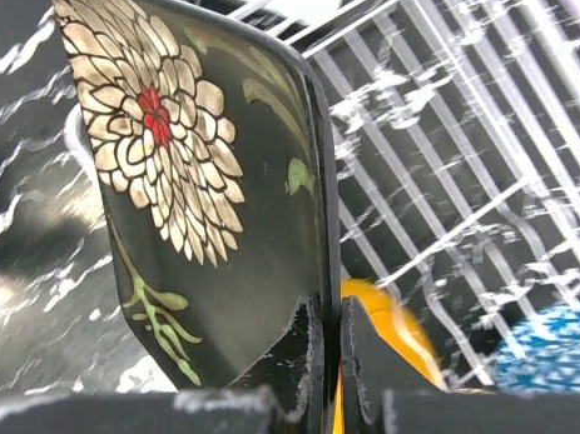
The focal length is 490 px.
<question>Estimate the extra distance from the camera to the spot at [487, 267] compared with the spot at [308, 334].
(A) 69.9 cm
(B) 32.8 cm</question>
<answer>B</answer>
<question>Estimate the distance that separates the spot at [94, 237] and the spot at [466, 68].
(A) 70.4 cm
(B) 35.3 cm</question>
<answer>B</answer>
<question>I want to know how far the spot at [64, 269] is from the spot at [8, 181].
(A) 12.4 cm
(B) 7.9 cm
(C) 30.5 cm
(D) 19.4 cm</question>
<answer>B</answer>
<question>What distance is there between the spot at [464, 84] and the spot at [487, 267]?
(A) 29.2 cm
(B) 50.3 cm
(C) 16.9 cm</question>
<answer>C</answer>
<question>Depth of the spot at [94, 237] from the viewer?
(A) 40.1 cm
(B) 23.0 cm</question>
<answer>A</answer>
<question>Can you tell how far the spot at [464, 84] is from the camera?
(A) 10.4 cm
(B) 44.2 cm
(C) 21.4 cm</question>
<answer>B</answer>
